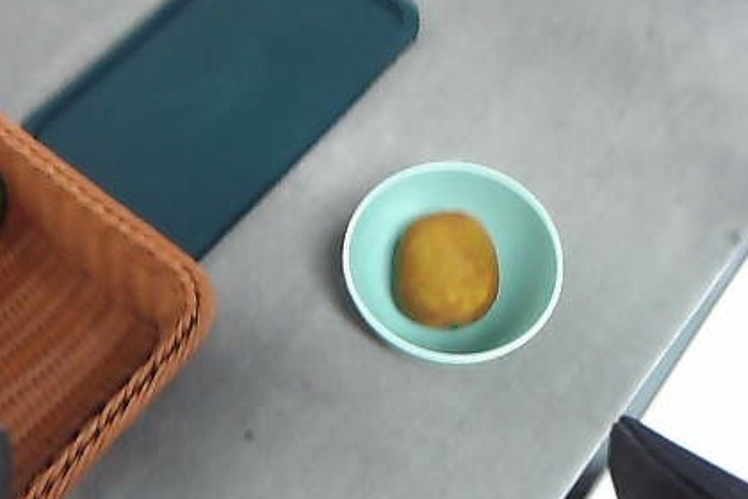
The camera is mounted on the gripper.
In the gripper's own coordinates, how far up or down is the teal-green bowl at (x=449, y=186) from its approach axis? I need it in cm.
Down 6.4 centimeters
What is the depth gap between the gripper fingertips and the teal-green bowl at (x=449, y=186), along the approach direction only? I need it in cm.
36.6 centimeters
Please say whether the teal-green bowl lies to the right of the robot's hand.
Yes
